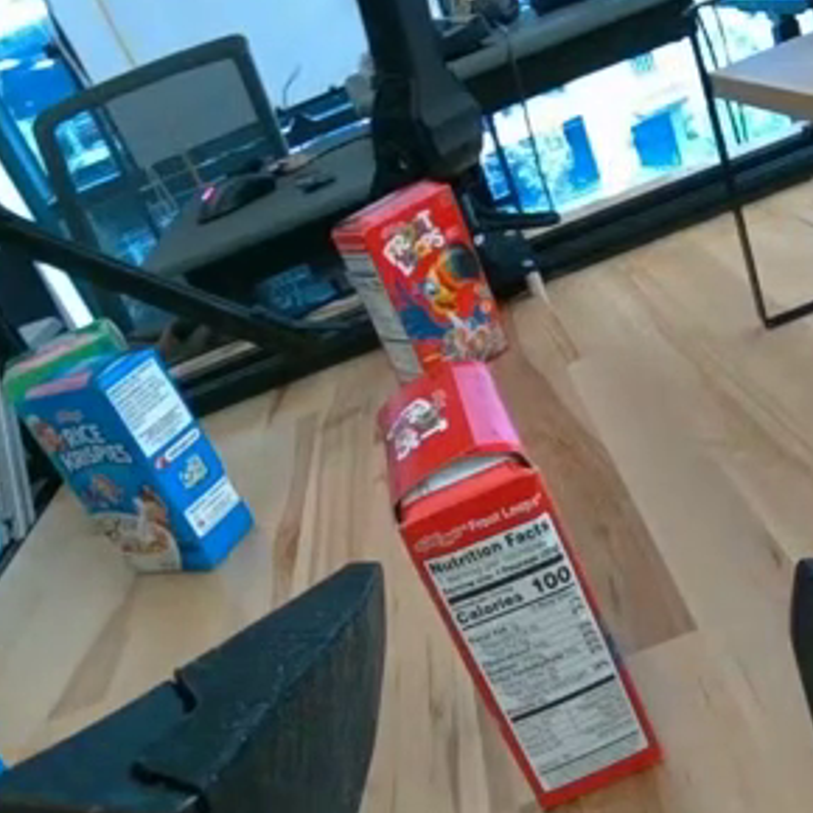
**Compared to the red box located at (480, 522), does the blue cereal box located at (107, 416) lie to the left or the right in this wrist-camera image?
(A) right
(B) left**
B

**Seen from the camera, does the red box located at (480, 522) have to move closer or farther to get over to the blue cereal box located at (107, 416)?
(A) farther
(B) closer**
A

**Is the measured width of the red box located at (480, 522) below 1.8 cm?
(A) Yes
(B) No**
B

